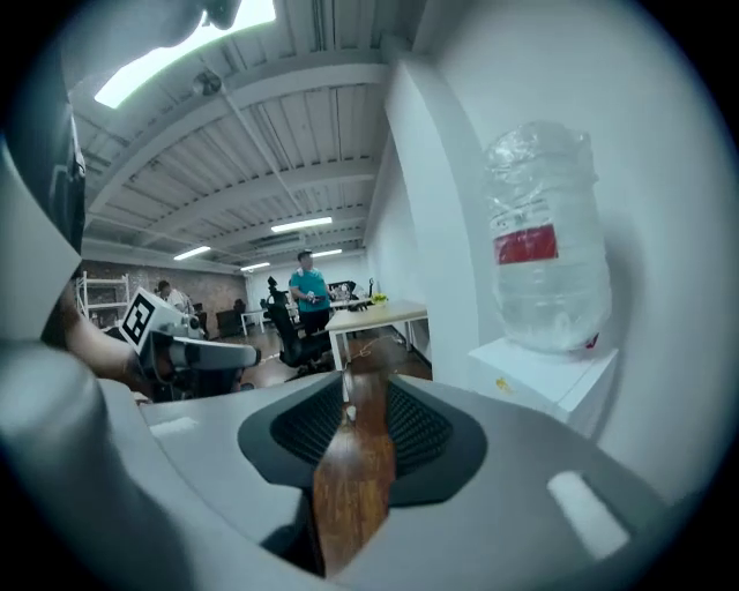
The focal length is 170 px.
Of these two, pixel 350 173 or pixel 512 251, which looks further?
pixel 350 173

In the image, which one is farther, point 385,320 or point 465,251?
point 385,320

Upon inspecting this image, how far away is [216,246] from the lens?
361.0 cm

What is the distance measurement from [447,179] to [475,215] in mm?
211

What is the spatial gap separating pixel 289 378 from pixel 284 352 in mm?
604

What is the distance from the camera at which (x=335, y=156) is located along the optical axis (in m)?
2.203

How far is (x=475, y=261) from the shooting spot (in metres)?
0.643

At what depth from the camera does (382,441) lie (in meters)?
1.011

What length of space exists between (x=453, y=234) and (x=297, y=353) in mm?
1723

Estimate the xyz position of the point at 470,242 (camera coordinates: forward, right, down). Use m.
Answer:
(0.639, 0.409, -0.206)

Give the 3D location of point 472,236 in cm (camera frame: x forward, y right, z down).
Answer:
(63.8, 42.3, -23.7)

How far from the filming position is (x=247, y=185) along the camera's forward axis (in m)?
2.189

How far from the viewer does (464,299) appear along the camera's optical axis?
2.403ft

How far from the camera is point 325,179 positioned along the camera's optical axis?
7.598 feet

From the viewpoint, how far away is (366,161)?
7.692 ft

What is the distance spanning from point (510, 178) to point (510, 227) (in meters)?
0.099

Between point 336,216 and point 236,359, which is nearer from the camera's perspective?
point 236,359

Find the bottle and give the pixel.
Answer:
[540,242]
